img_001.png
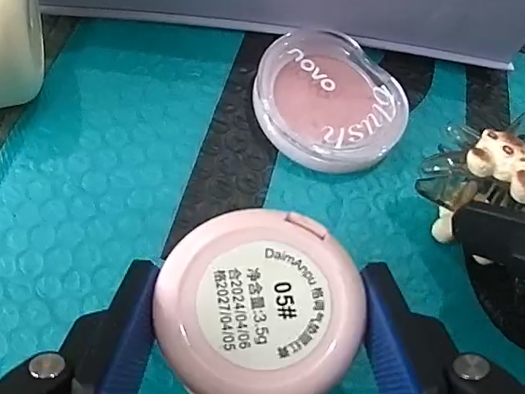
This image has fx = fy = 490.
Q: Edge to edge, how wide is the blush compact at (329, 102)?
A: approx. 5.7 centimeters
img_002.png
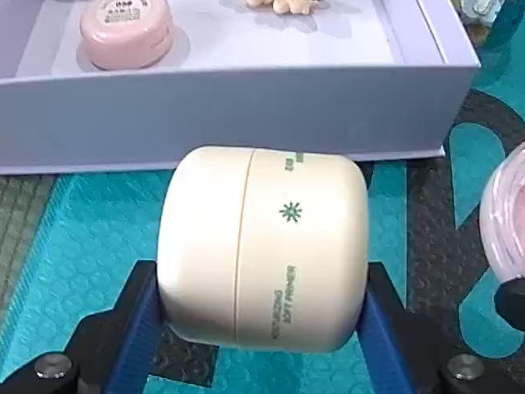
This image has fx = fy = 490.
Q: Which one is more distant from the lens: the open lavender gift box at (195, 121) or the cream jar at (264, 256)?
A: the open lavender gift box
